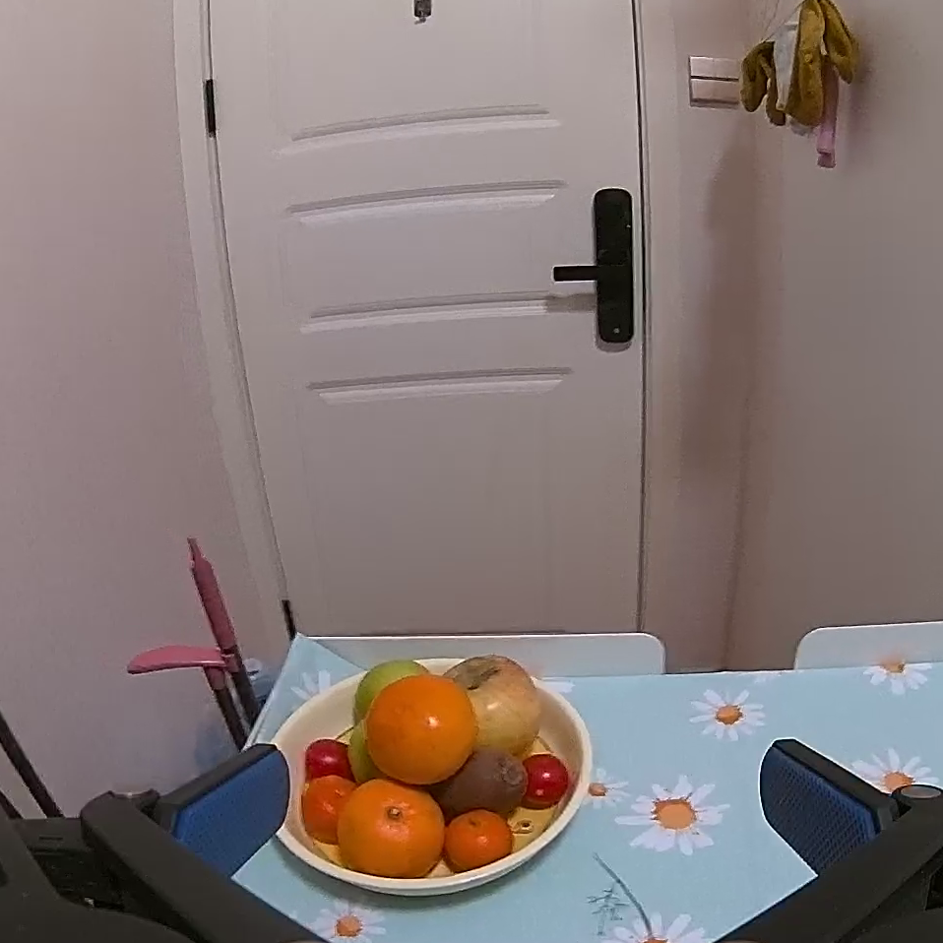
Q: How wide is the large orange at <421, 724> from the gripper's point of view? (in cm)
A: Maybe 5.8 centimetres.
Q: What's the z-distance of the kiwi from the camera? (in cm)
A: Approximately 38.8 centimetres.
